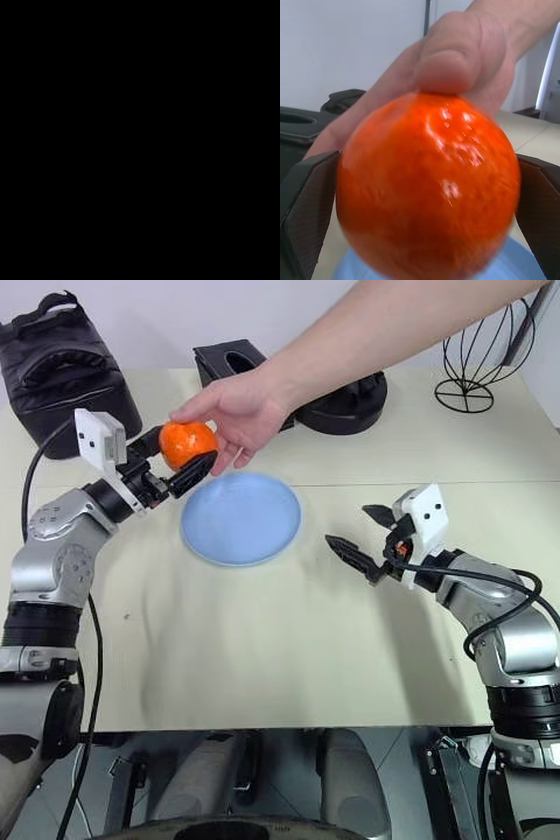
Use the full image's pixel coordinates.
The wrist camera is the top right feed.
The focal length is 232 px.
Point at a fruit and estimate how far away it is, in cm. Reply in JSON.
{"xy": [429, 186], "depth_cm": 6.7}
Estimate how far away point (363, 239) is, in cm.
7.7
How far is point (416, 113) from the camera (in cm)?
7.6
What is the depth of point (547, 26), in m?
0.177
